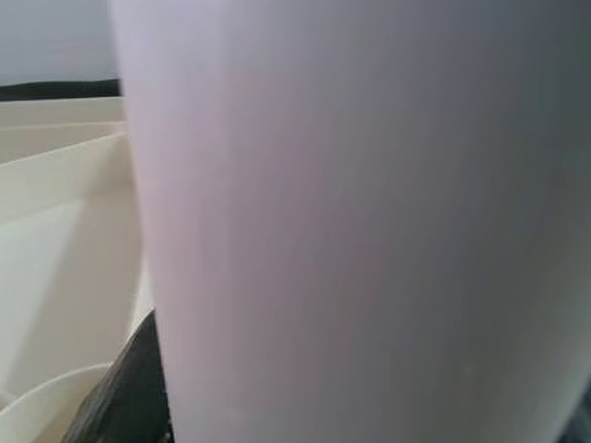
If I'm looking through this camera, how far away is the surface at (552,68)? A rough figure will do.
about 4 centimeters
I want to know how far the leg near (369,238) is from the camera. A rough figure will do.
about 5 centimeters
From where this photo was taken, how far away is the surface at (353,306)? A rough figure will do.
about 5 centimeters
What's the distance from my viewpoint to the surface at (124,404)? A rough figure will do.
about 6 centimeters
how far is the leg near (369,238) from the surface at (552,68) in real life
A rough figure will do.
about 2 centimeters
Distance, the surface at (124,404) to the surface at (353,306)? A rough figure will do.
about 3 centimeters
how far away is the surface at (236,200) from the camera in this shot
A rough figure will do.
about 5 centimeters
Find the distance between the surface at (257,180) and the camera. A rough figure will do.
about 5 centimeters
